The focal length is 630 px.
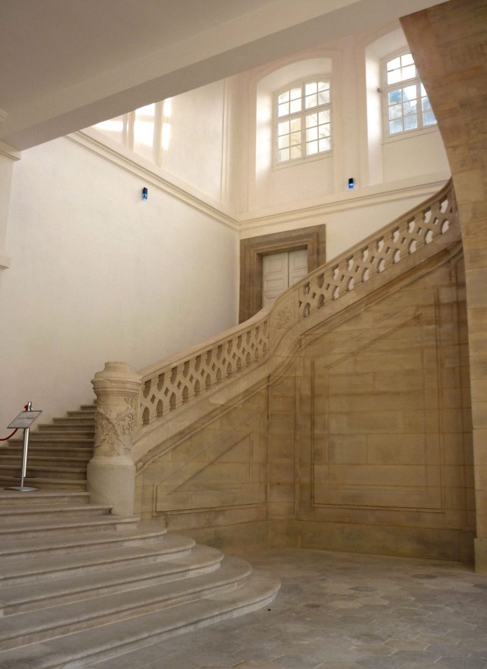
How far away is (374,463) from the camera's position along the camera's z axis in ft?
29.3

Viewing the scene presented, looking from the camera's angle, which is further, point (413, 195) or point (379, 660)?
point (413, 195)

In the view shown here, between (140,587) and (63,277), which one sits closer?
(140,587)

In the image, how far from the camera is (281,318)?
981 centimetres

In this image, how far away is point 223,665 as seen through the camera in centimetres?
371

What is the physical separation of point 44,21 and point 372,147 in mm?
8554

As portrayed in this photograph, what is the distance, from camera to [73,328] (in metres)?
10.2

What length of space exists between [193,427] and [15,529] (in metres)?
3.02

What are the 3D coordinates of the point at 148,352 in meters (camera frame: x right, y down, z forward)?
(-1.78, 0.33, 11.75)

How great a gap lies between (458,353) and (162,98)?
16.9ft

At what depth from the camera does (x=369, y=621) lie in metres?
4.91

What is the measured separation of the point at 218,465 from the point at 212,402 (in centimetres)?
87

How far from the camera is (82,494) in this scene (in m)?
6.58

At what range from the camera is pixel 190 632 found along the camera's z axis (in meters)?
4.39

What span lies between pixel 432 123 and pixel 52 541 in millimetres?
11357

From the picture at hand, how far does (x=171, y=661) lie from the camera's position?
3.76 metres

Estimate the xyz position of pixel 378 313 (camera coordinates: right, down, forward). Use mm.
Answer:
(2014, -308, 9297)

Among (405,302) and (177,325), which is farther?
(177,325)

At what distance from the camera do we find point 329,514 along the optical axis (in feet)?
29.9

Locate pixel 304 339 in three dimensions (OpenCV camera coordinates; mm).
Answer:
(955, 86, 9758)

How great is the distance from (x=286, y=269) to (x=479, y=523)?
8.13 meters

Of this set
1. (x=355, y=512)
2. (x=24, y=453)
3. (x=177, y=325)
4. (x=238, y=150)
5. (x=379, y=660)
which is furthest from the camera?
(x=238, y=150)

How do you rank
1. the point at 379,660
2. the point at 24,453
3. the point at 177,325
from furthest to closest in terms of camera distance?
the point at 177,325
the point at 24,453
the point at 379,660
